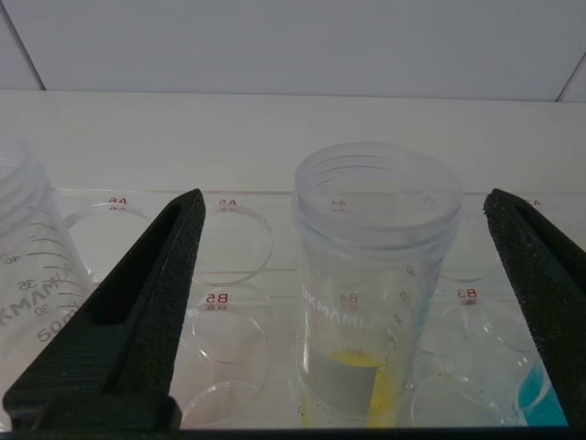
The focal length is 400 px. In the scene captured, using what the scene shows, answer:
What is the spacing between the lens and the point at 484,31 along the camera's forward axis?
381 millimetres

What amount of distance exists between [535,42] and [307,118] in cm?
24.6

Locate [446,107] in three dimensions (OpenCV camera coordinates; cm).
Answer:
(16.9, -12.4, 42.1)

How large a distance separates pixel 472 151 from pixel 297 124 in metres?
0.176

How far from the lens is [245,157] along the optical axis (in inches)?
14.39

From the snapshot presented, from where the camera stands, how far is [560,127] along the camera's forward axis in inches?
15.80

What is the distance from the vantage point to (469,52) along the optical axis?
1.298 feet

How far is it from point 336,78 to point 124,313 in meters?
0.386

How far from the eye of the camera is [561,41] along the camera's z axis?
0.382m

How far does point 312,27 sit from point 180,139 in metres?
0.169

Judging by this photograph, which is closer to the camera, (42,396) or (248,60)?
(42,396)

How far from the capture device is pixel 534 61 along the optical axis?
0.398 m

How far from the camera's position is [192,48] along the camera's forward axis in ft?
1.326

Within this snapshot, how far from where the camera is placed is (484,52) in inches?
15.55

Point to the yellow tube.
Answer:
(377, 275)

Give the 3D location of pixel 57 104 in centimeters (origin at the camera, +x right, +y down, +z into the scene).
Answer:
(-24.2, -11.9, 41.6)
